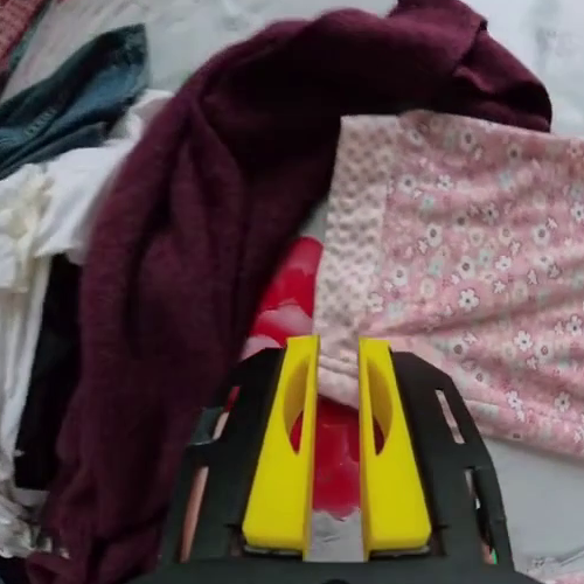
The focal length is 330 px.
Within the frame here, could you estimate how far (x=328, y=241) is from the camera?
18.8 centimetres

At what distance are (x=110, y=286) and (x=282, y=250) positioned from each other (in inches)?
3.98

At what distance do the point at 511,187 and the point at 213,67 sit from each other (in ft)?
0.637

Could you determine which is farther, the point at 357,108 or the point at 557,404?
the point at 357,108

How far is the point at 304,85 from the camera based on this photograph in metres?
0.182

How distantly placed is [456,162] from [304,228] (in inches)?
3.85

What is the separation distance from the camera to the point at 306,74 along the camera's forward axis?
0.177m

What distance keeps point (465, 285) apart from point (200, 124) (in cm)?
18.4

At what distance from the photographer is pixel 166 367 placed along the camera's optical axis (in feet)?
0.590

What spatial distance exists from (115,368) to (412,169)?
0.665 feet

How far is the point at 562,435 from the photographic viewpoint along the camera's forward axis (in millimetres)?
124

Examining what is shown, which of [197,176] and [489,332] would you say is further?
[197,176]

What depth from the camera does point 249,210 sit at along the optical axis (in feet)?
0.645

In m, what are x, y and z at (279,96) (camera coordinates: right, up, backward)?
(-0.011, 0.120, -0.186)

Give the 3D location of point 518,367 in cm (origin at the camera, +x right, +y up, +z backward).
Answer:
(11.6, -3.6, -13.9)

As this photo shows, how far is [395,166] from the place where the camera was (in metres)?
0.179

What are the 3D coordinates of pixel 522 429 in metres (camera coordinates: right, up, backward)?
(0.120, -0.069, -0.133)

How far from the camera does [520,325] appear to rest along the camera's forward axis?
14.5cm

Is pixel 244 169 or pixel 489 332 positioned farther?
pixel 244 169

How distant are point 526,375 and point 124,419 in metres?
0.226

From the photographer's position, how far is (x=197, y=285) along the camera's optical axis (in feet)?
0.603
